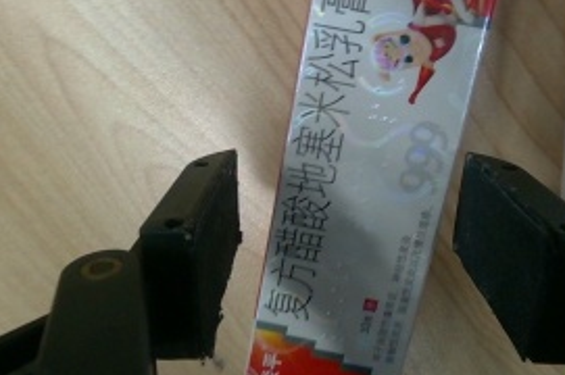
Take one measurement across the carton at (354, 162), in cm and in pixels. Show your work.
Real span ≈ 3.8 cm
Edge pixels: (287, 150), (449, 179)
Span in pixels = √((449 - 287)² + (179 - 150)²) = 165 px
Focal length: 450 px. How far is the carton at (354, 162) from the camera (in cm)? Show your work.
Distance from the camera = focal length × real span / span in pixels = 450 × 3.8 / 165 = 10.4 cm
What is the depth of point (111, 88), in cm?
13.0
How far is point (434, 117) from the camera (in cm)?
10.2
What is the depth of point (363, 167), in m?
0.11
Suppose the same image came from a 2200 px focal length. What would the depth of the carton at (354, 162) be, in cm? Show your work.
Distance from the camera = focal length × real span / span in pixels = 2200 × 3.8 / 165 = 50.7 cm
